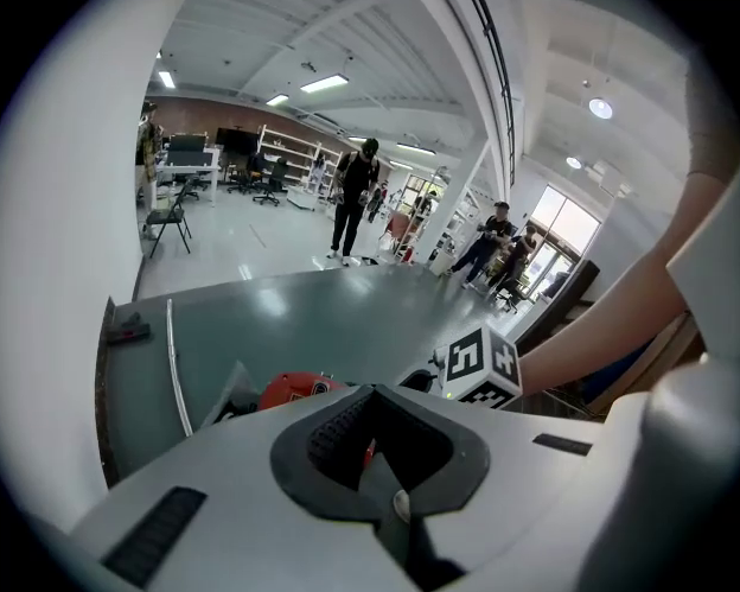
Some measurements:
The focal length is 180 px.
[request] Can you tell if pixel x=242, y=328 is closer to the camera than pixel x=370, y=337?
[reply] yes
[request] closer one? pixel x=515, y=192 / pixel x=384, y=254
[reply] pixel x=384, y=254
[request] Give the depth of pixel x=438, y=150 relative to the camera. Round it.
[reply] 3.5 m
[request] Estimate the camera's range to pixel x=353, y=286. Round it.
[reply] 1.6 m
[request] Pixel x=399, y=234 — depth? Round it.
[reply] 4.0 m
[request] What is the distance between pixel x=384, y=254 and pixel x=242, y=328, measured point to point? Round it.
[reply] 3.1 m
